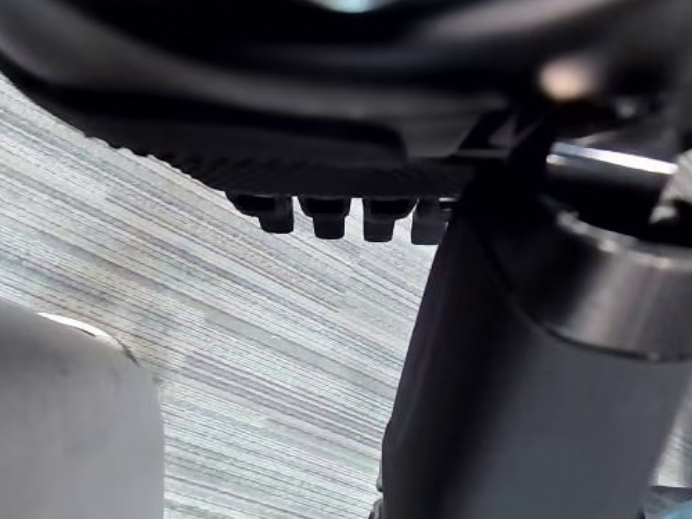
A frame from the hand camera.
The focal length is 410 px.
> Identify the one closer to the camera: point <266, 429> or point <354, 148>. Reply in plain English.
Checking point <266, 429> against point <354, 148>, the one with less depth is point <354, 148>.
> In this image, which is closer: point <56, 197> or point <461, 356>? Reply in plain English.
Comparing point <56, 197> and point <461, 356>, the smaller distance from the camera belongs to point <461, 356>.
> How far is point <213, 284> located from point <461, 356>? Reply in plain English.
Taking depth into account, point <213, 284> and point <461, 356> are 55 centimeters apart.
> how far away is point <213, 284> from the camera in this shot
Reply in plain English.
Point <213, 284> is at a depth of 56 centimeters.
